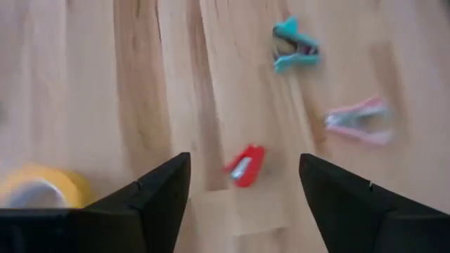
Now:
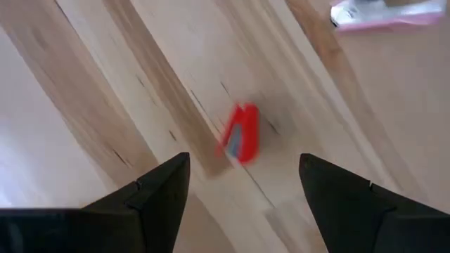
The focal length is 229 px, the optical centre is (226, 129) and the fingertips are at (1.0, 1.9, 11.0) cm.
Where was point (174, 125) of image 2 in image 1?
[198, 140]
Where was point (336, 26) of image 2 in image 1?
[325, 126]
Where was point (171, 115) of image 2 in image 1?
[200, 133]
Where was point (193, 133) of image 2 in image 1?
[209, 152]
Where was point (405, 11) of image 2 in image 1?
[368, 136]
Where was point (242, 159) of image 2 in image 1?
[239, 184]
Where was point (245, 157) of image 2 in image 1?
[242, 184]
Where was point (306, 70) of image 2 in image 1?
[301, 143]
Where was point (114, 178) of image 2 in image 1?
[133, 160]
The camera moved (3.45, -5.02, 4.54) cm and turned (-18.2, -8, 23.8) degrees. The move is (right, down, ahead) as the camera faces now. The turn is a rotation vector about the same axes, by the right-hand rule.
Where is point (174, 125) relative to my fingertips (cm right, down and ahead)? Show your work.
In image 1: (198, 140)
Lens distortion: small
With the camera's turn undone = (198, 140) rotated by (18.2, 8, -23.8) degrees = (221, 72)
Shift in y = 72 − 125 = -53 px
Pixels from centre = 72 − 129 = -57 px
Depth = (focal length × move down − pixels from centre × move ahead) / shift = (229 × (-5.02) − (-57) × 4.54) / (-53) = (-1149.58 − (-258.78)) / (-53) = -890.8 / (-53) = 16.8 cm
Right of the camera = (x − centre x) × depth / focal length = (174 − 226) × 16.8 / 229 = -3.8 cm
Down from the camera = (y − centre y) × depth / focal length = (125 − 129) × 16.8 / 229 = -0.3 cm
Offset = (right, down, depth) − fingertips = (-3.8, -0.3, 16.8) − (1.0, 1.9, 11.0) = (-4.8, -2.2, 5.8) cm
Between the fingers? no
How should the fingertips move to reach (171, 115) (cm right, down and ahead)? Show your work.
In image 1: (200, 133)
Lens distortion: small
With the camera's turn undone = (200, 133) rotated by (18.2, 8, -23.8) degrees = (220, 64)
Shift in y = 64 − 115 = -51 px
Pixels from centre = 64 − 129 = -65 px
Depth = (focal length × move down − pixels from centre × move ahead) / shift = (229 × (-5.02) − (-65) × 4.54) / (-51) = (-1149.58 − (-295.1)) / (-51) = -854.48 / (-51) = 16.8 cm
Right of the camera = (x − centre x) × depth / focal length = (171 − 226) × 16.8 / 229 = -4.0 cm
Down from the camera = (y − centre y) × depth / focal length = (115 − 129) × 16.8 / 229 = -1.0 cm
Offset = (right, down, depth) − fingertips = (-4.0, -1.0, 16.8) − (1.0, 1.9, 11.0) = (-5.0, -2.9, 5.8) cm
Between the fingers? no
